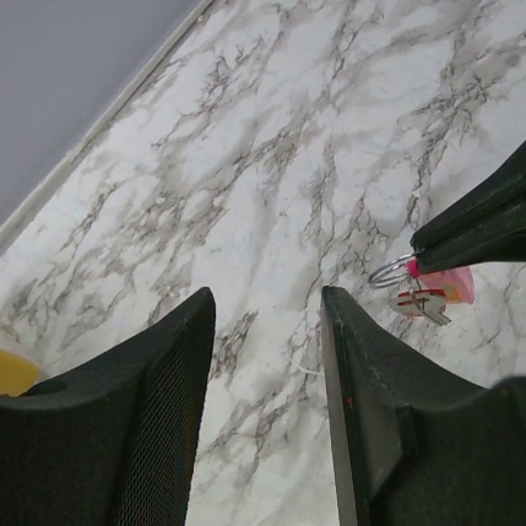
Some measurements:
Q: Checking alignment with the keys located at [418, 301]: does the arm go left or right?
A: Right.
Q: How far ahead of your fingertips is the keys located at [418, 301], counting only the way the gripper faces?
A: Around 0.034m.
